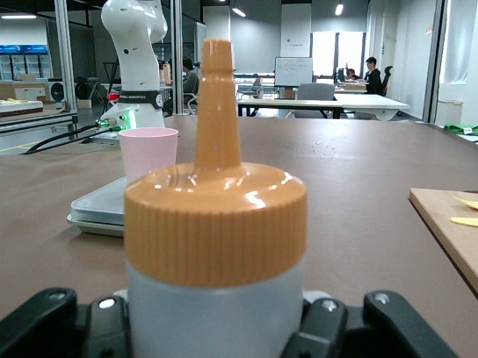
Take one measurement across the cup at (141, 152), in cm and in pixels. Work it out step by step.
Real size ≈ 6.7 cm
Opposite edges: (122, 156), (175, 147)
Size in the image = √((175 − 122)² + (156 − 147)²) = 54 px
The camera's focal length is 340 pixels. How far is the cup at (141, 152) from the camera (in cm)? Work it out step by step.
Distance = focal length × real size / size in the image = 340 × 6.7 / 54 = 42.2 cm
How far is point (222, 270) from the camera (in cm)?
8.6
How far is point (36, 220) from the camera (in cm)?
45.7
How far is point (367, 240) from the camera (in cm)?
41.7
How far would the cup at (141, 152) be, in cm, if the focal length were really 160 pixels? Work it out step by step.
Distance = focal length × real size / size in the image = 160 × 6.7 / 54 = 19.9 cm
